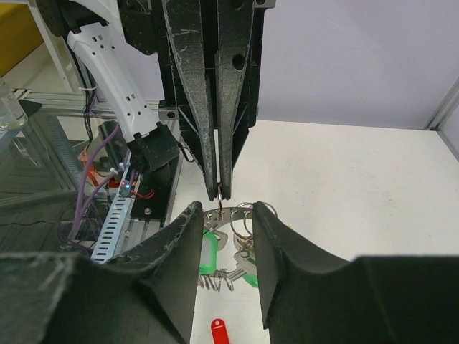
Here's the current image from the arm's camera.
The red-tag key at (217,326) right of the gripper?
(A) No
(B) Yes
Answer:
(A)
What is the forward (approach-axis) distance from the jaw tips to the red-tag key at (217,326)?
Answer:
8mm
